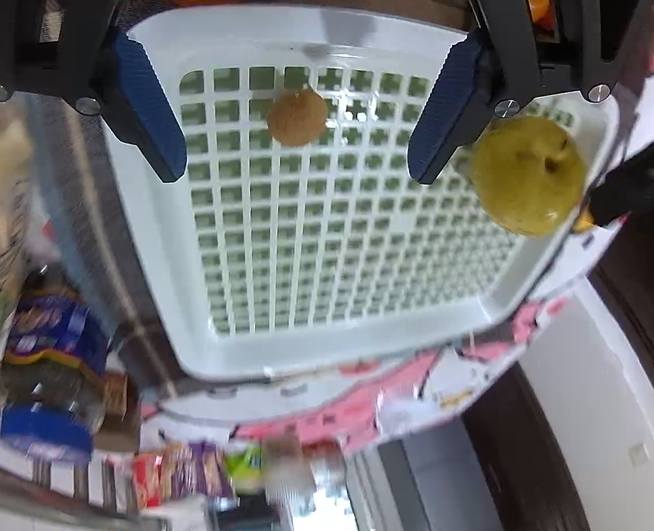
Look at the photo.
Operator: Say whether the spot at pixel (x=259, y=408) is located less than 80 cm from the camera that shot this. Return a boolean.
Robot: true
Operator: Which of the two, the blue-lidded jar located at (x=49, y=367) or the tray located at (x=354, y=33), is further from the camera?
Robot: the blue-lidded jar
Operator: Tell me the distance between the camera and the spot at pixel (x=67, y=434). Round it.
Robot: 13 cm
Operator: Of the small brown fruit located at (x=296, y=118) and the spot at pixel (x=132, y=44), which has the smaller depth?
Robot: the spot at pixel (x=132, y=44)
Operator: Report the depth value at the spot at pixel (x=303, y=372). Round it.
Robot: 38 cm
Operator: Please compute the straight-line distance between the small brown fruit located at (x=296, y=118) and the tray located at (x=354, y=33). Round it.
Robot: 4 cm
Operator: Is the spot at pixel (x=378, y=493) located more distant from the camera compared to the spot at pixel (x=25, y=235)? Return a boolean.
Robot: true
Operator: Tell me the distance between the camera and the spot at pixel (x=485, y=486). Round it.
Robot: 188 cm
